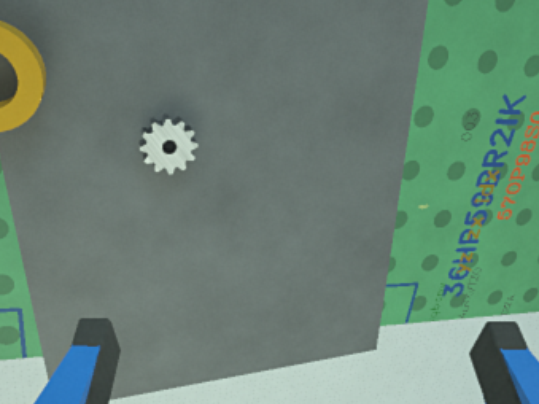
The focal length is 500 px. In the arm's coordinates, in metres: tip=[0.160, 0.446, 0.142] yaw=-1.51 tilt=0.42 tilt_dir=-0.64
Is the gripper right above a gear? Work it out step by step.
Gear: pixel (170, 153)
Where the gripper would land: (176, 115)
Error right in the picture ≈ -0.006 m
Error up in the picture ≈ -0.021 m
Picture right, in the arm's axes = (cos(yaw), sin(yaw)) = (cos(-1.51), sin(-1.51)) = (0.061, -0.998)
Picture up, in the arm's axes = (-sin(yaw), cos(yaw)) = (0.998, 0.061)
Move = error right × picture right + error up × picture up = -0.006 × (0.061, -0.998) + (-0.021) × (0.998, 0.061) = (-0.021, 0.005) m
Goal = tip + move = (0.160, 0.446) + (-0.021, 0.005) = (0.139, 0.451) m
Distance to move = √((-0.021)² + 0.005²) = 0.022 m
Lined up (within 0.02 m)? 0.022 ≥ 0.02, so no
